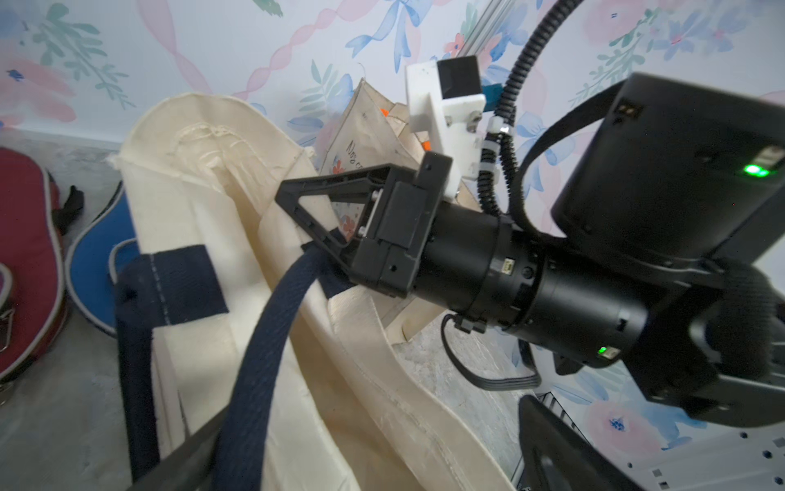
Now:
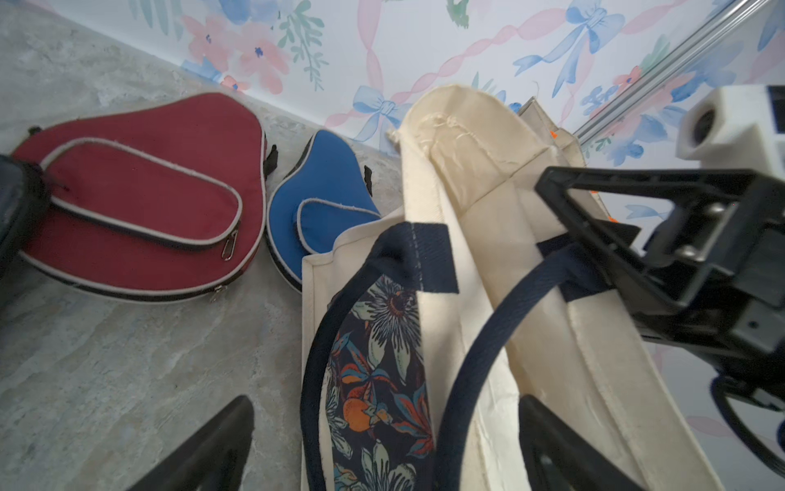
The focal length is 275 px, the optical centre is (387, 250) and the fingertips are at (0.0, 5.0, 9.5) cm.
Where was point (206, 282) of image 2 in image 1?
out of view
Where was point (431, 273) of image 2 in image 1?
[181, 303]
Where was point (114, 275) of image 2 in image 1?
out of view
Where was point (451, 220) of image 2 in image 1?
[215, 237]
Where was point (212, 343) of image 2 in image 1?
[11, 456]
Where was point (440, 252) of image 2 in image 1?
[195, 276]
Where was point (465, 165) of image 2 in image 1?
[251, 172]
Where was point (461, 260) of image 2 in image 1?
[231, 276]
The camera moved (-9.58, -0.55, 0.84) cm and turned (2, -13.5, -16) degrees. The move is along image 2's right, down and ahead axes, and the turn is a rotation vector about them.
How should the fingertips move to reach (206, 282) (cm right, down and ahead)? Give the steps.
Same point in image 1: out of view, so can't triangulate
Depth by eye ~ 25.6 cm
Right of the camera ~ -16.8 cm
Down from the camera ~ 2.8 cm
From the fingertips = (right, down, depth) - fingertips = (-16.8, 2.8, 25.6) - (0.0, 5.0, 9.5) = (-16.8, -2.2, 16.1) cm
Would closing now pinch that exact spot? no
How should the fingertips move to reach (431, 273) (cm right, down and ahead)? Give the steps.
Same point in image 1: (181, 303)
Lens distortion: small
Corrected for the turn = (181, 303) rotated by (-2, 13.5, 16) degrees = (261, 262)
Disparity in x = 261 - 431 = -170 px
Pixels from centre = 261 - 387 = -126 px
Depth = (focal length * move right - pixels from centre * move ahead) / disparity = (275 * (-9.58) - (-126) * 0.84) / (-170) = (-2634.5 - (-105.84)) / (-170) = -2528.66 / (-170) = 14.9 cm
Right of the camera = (x - centre x) * depth / focal length = (431 - 387) * 14.9 / 275 = 2.4 cm
Down from the camera = (y - centre y) * depth / focal length = (273 - 250) * 14.9 / 275 = 1.2 cm
From the fingertips = (right, down, depth) - fingertips = (2.4, 1.2, 14.9) - (0.0, 5.0, 9.5) = (2.4, -3.8, 5.4) cm
Would closing now pinch that exact spot? no
